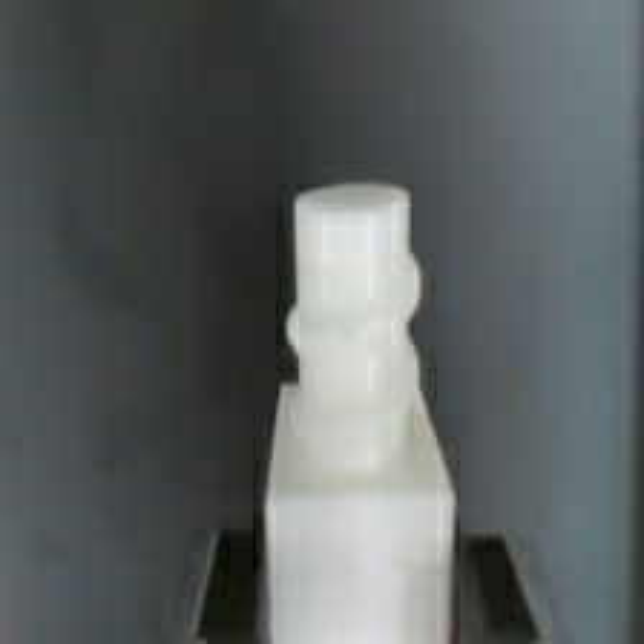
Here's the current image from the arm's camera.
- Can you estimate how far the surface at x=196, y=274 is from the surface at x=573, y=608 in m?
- 0.12 metres
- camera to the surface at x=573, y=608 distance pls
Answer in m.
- 0.14 metres
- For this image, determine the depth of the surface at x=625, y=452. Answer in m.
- 0.13 metres
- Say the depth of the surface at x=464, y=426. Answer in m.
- 0.13 metres
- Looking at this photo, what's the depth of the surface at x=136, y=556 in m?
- 0.14 metres
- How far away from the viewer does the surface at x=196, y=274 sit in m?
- 0.12 metres
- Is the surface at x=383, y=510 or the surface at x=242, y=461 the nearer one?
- The surface at x=383, y=510
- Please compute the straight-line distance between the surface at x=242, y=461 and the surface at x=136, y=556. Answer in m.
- 0.04 metres
